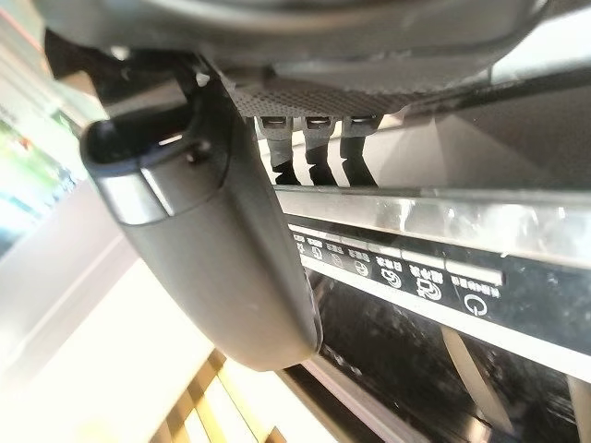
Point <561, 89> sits 91 mm from the camera.
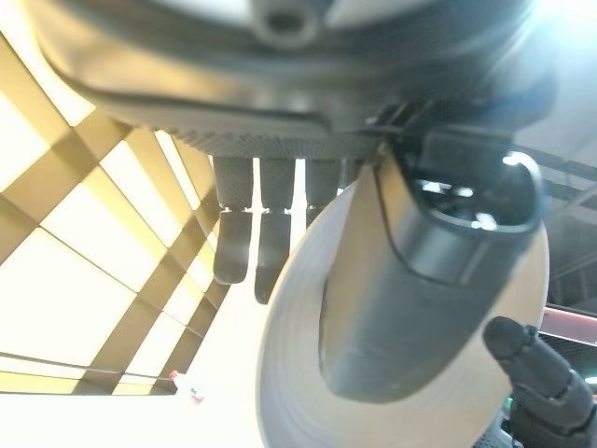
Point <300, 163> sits 131 mm from the camera.
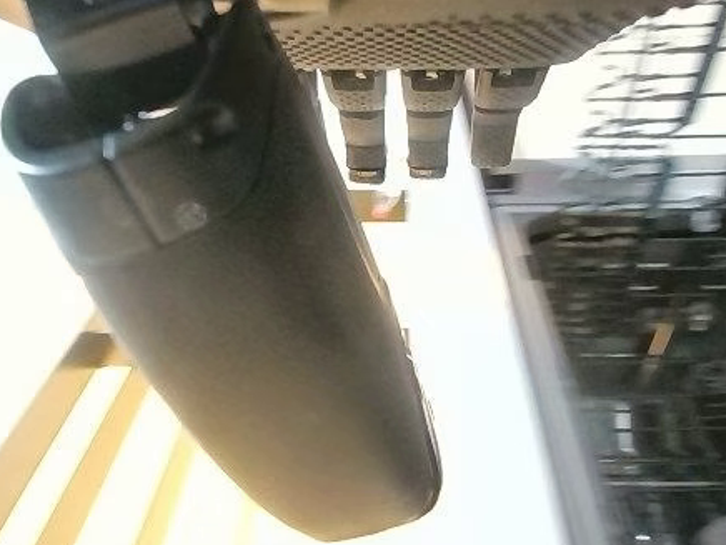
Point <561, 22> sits 64 mm from the camera.
